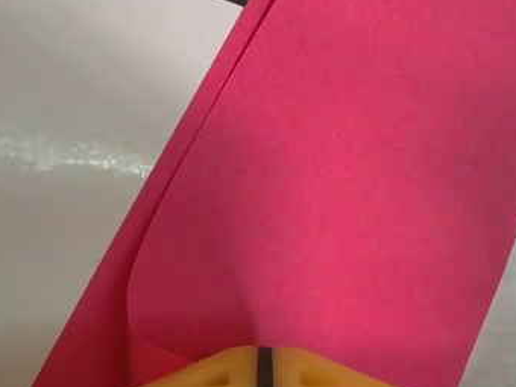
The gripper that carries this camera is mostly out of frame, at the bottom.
- The paper at x=366, y=169: does the gripper go up or down in its camera picture to point straight at it?
- Up.
- Does the paper at x=366, y=169 appear on the right-hand side relative to the gripper? Yes or no?
- Yes.
- Is the paper at x=366, y=169 still farther away than 2in along the line the tool tip is pointing? Yes or no?
- No.
